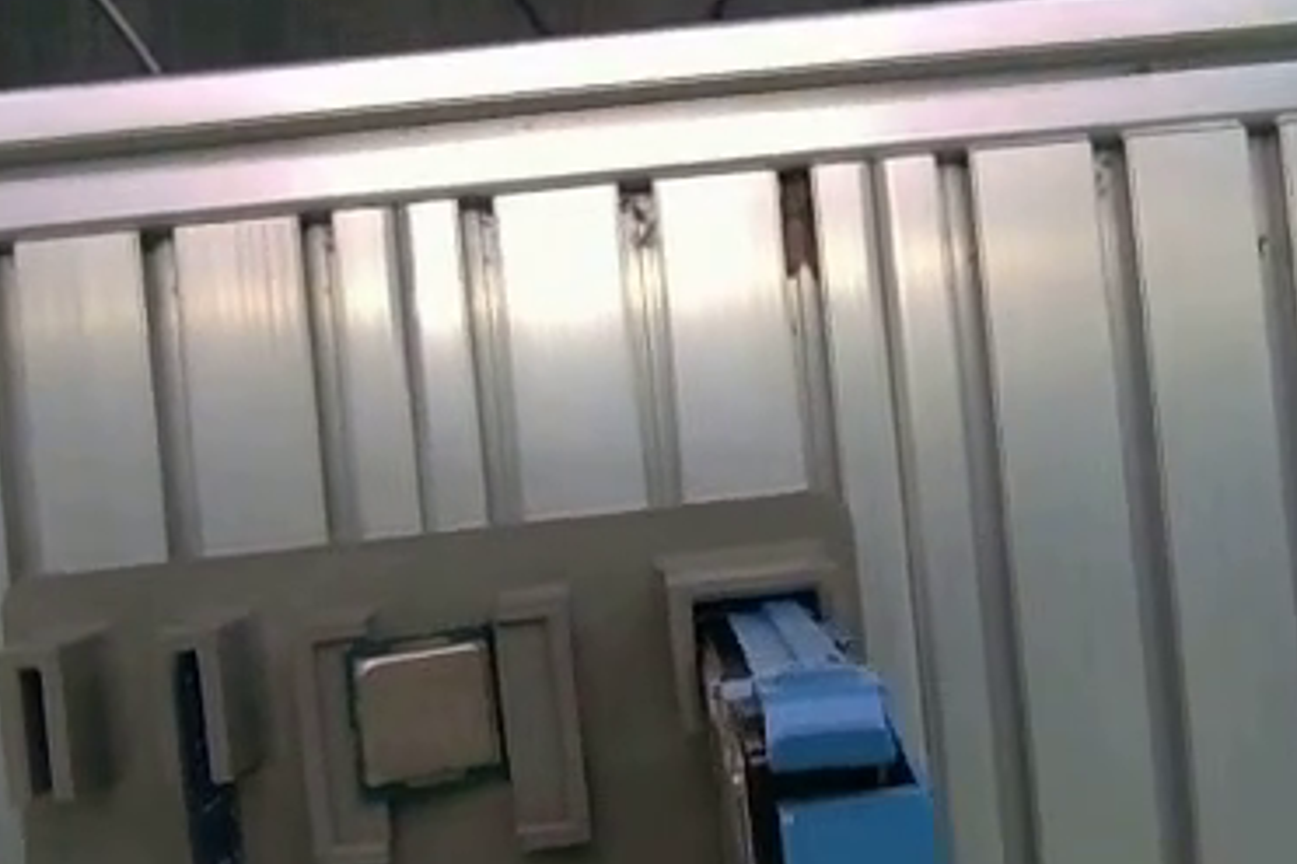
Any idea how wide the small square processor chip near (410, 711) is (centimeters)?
3.1 centimeters

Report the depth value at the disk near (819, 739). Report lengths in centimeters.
18.5 centimeters

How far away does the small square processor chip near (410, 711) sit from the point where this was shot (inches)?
12.7 inches

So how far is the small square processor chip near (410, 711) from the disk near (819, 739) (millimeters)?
163 millimeters

